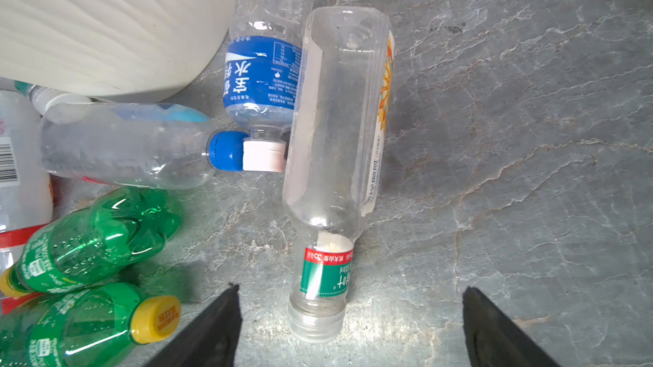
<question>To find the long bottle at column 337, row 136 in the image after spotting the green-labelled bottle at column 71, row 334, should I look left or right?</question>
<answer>Right</answer>
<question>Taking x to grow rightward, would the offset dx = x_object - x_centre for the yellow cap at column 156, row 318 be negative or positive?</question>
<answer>Negative</answer>
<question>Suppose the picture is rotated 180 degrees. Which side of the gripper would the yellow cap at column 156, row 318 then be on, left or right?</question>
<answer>Right</answer>
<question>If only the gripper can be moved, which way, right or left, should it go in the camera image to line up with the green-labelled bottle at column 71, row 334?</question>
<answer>Left</answer>
